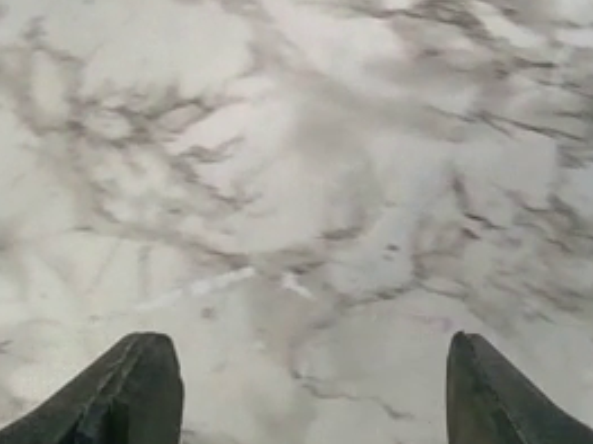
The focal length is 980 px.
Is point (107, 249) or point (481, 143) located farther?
point (107, 249)

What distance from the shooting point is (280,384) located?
14.94 inches

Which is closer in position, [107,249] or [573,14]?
[573,14]

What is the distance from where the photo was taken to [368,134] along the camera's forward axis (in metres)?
0.404

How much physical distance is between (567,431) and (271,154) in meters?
0.331

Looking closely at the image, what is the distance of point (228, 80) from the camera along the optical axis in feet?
1.491

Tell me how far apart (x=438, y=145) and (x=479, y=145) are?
0.055 feet

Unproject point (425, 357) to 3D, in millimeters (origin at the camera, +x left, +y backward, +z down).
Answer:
(-47, -354, 49)

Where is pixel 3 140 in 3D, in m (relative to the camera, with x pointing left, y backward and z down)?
(0.151, -0.514, -0.042)

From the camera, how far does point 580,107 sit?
363 mm

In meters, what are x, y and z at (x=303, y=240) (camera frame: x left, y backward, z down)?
(-0.003, -0.400, 0.007)

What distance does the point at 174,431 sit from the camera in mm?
148

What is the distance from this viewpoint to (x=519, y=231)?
14.01 inches

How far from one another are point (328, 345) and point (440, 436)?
0.059 meters

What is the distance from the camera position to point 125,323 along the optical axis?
42.8cm

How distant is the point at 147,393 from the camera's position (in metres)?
0.126

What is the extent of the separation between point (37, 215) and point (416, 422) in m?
0.227

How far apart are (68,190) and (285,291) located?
140 millimetres

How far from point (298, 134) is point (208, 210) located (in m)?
0.052

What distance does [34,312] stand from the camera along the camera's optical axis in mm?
455
